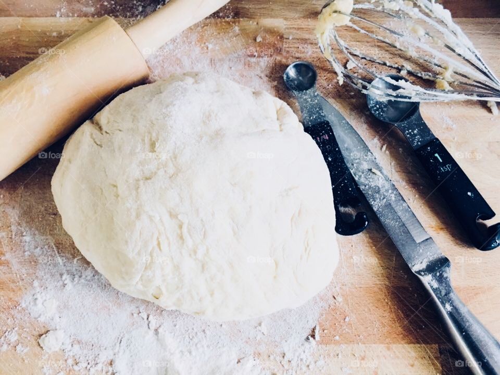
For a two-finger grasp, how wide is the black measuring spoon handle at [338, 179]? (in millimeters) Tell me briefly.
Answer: The black measuring spoon handle at [338, 179] measures 13 mm across.
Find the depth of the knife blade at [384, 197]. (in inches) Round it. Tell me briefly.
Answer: The camera is separated from the knife blade at [384, 197] by 17 in.
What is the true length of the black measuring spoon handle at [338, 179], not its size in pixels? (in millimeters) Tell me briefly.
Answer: The estimate for the length of the black measuring spoon handle at [338, 179] is 73 mm.
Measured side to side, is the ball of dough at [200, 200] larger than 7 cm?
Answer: Yep
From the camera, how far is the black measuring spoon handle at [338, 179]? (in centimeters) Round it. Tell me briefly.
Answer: Looking through the camera, the black measuring spoon handle at [338, 179] is about 43 cm away.
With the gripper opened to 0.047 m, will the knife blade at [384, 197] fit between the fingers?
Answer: Yep
